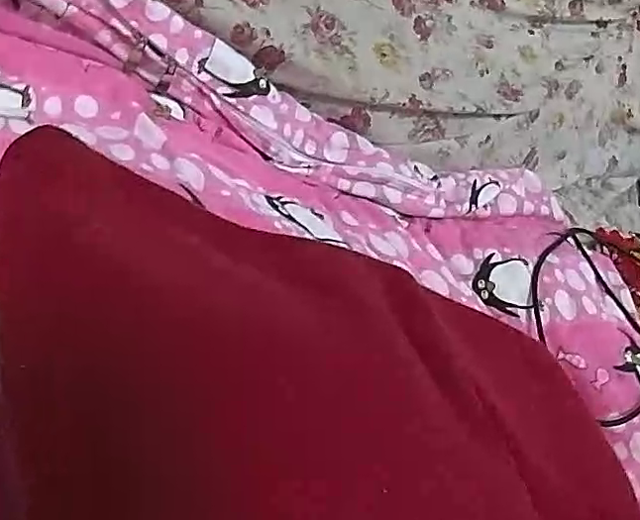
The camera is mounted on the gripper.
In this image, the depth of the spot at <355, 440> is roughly 12.7 centimetres.
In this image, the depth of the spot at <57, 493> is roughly 10.1 centimetres.
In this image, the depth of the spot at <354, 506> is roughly 11.3 centimetres.
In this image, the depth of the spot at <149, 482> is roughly 10.3 centimetres.
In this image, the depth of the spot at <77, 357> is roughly 12.2 centimetres.
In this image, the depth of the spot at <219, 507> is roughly 10.2 centimetres.
